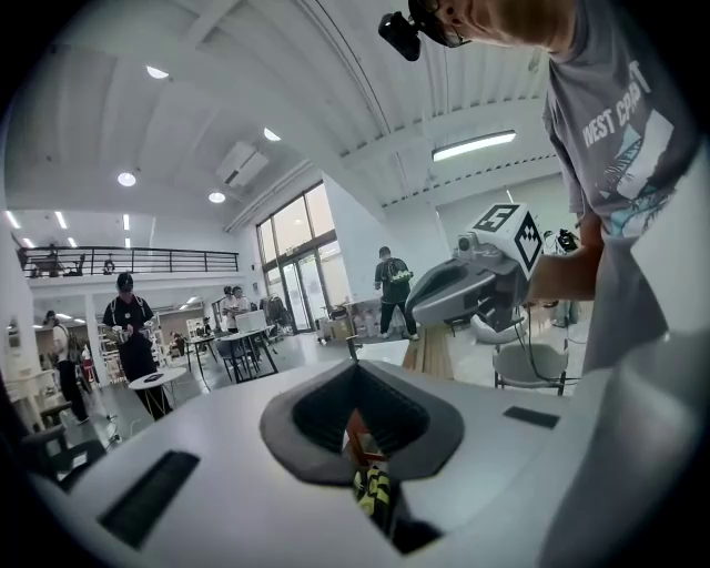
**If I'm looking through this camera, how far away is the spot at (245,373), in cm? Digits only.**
228

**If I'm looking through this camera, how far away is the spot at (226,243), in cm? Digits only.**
545

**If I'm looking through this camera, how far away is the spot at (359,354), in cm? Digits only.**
118

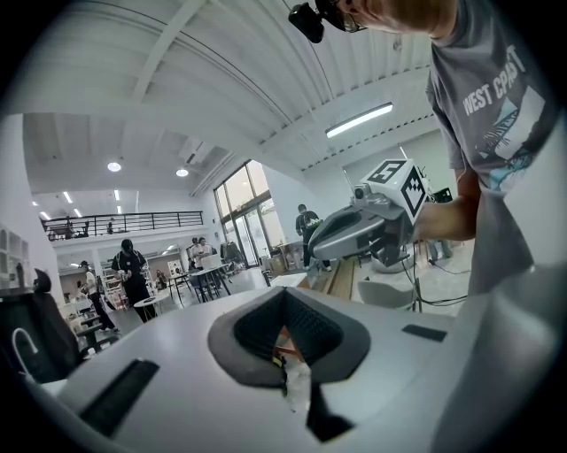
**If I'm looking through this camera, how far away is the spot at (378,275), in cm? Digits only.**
206

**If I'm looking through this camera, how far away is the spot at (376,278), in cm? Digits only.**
200

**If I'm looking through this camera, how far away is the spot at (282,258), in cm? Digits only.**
374

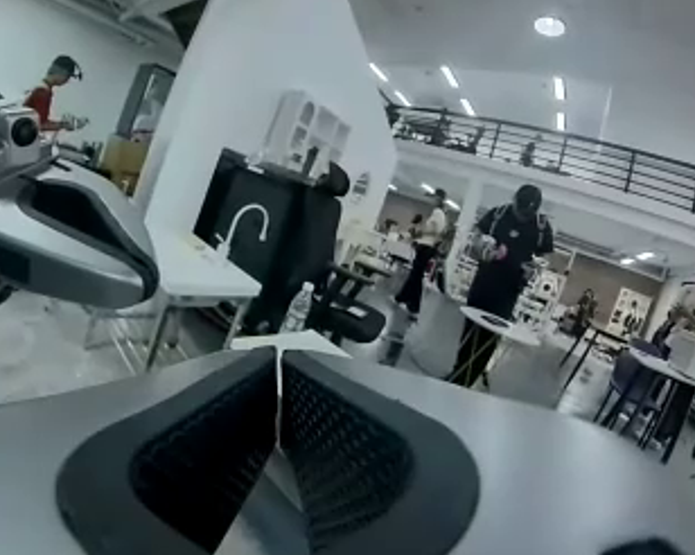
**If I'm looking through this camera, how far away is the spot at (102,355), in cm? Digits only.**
162

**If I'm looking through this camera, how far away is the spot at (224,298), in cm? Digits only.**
143

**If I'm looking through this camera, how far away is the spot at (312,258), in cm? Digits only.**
177

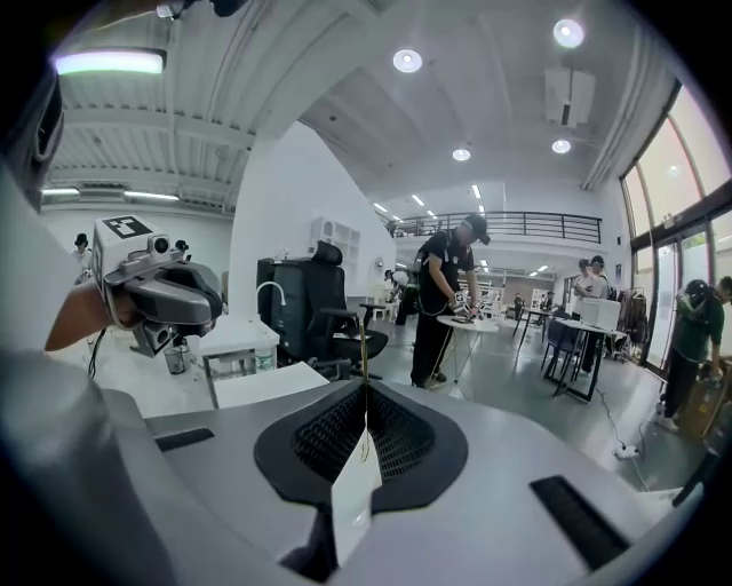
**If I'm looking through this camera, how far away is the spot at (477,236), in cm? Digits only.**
119

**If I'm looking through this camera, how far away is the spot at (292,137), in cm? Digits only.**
196

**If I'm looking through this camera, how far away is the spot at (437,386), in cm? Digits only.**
144

